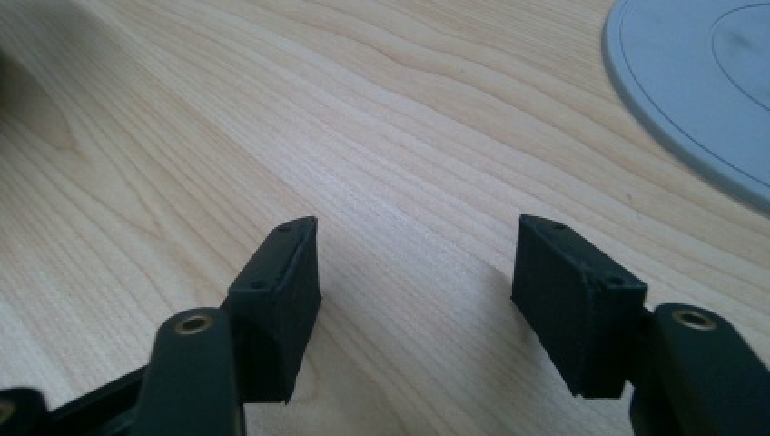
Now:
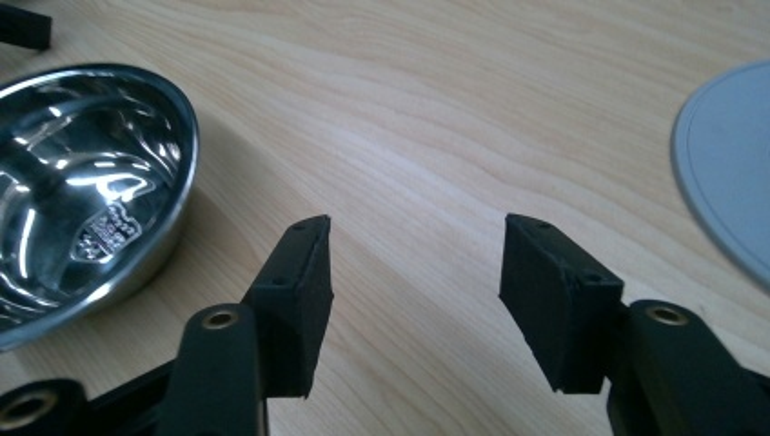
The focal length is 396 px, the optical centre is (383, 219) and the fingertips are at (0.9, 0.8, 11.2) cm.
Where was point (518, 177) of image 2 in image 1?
[421, 60]
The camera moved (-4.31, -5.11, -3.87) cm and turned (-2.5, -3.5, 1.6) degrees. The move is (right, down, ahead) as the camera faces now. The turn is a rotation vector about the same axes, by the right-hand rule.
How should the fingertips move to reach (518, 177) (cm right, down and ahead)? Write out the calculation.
Match in image 1: (421, 60)
Lens distortion: small
Corrected for the turn = (421, 60) rotated by (2.5, 3.5, -1.6) degrees = (442, 37)
Parallax in y = 37 - 177 = -140 px
Pixels from centre = 37 - 219 = -182 px
Depth = (focal length * move down - pixels from centre * move ahead) / parallax = (396 * (-5.11) - (-182) * (-3.87)) / (-140) = (-2023.56 - 704.34) / (-140) = -2727.9 / (-140) = 19.5 cm
Right of the camera = (x - centre x) * depth / focal length = (518 - 383) * 19.5 / 396 = 6.6 cm
Down from the camera = (y - centre y) * depth / focal length = (177 - 219) * 19.5 / 396 = -2.1 cm
From the fingertips = (right, down, depth) - fingertips = (6.6, -2.1, 19.5) - (0.9, 0.8, 11.2) = (5.7, -2.9, 8.3) cm
Between the fingers? no
